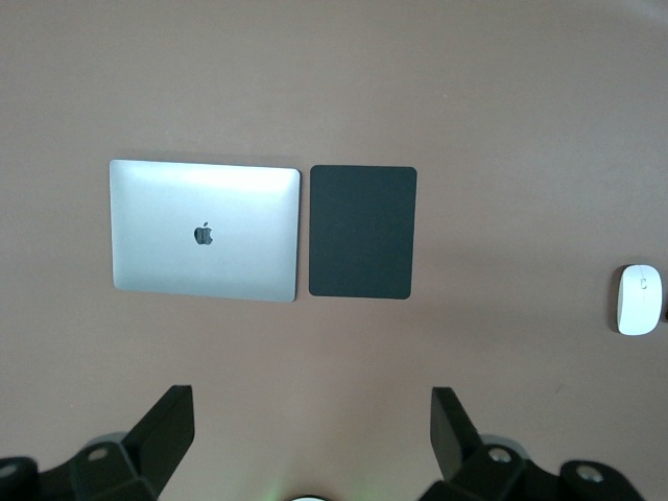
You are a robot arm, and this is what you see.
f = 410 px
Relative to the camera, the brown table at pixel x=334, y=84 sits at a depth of 60.5 cm.
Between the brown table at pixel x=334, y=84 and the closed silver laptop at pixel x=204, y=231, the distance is 30.4 cm.
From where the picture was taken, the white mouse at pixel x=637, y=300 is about 61.0 cm away.
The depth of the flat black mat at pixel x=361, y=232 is 63.8 cm.
